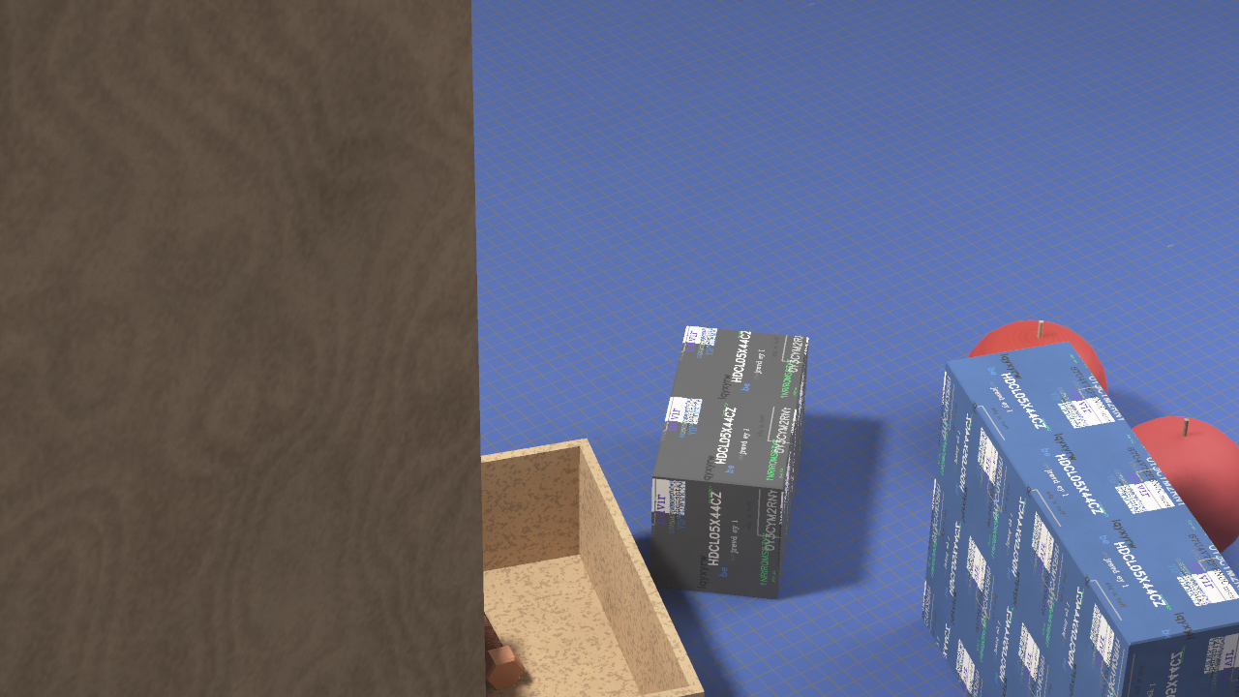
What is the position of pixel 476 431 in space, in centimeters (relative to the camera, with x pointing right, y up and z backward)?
(-4.1, -2.4, -83.7)

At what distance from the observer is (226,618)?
772 mm

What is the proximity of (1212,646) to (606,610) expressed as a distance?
0.35m

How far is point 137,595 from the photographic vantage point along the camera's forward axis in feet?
2.42

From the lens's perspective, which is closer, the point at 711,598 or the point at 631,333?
the point at 711,598

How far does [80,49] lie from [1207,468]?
37.48 inches

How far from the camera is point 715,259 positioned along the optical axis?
1.76 m

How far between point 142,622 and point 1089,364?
909 millimetres

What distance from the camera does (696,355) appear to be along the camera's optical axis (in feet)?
5.10

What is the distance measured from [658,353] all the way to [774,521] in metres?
0.23

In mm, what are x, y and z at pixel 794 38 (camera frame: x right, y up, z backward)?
(120, 213, -1988)

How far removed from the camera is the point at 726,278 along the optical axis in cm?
174.8

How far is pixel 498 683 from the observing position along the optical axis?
4.725 feet

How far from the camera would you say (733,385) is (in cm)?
153.3

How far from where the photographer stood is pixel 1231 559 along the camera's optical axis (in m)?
1.54

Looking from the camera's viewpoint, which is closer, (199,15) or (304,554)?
(199,15)

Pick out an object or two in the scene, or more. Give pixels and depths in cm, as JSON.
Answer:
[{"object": "box", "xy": [729, 463], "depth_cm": 147.9}]

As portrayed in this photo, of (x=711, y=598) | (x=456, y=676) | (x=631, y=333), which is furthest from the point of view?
(x=631, y=333)
